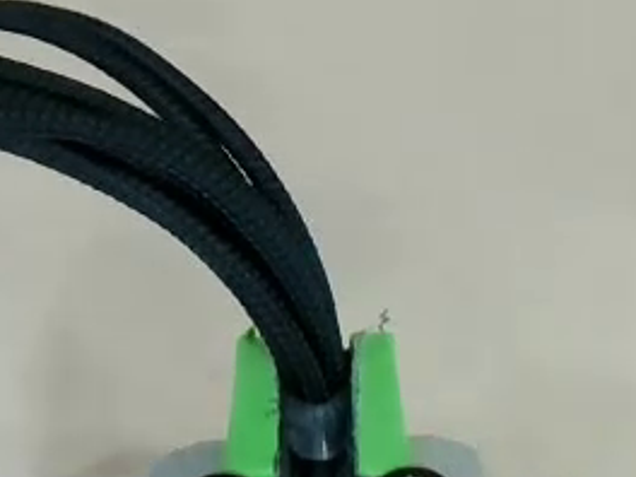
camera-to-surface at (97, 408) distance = 44.4cm
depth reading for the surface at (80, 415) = 44.8cm
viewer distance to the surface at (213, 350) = 41.7cm
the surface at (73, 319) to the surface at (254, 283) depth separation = 29.8cm
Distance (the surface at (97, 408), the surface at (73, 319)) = 5.1cm
